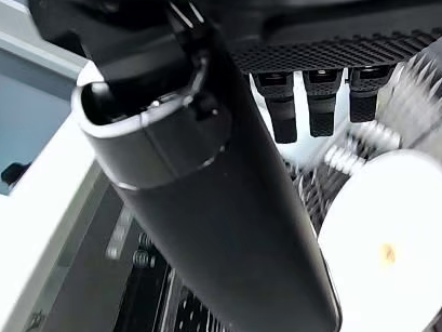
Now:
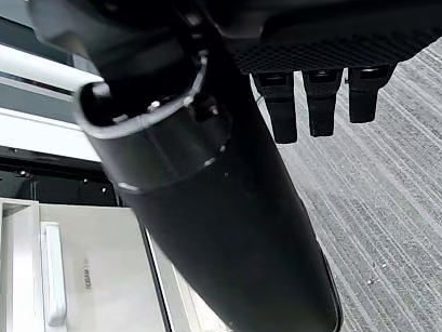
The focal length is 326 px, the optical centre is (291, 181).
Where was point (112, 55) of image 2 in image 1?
on the gripper
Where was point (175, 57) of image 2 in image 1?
on the gripper
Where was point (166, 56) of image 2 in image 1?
on the gripper
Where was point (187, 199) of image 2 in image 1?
on the gripper
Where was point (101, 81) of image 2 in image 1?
on the gripper
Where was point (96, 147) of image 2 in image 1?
on the gripper
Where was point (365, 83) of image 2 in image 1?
on the gripper
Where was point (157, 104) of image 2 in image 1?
on the gripper
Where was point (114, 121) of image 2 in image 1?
on the gripper
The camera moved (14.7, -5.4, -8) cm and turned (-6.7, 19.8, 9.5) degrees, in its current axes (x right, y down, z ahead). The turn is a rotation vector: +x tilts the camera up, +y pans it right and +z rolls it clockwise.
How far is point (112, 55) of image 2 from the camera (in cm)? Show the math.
Match in image 1: it moves with the camera, so can't triangulate
Depth by eye ~ 5.2 cm
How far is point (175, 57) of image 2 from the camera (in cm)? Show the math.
Match in image 1: it moves with the camera, so can't triangulate
Depth by eye ~ 5.4 cm
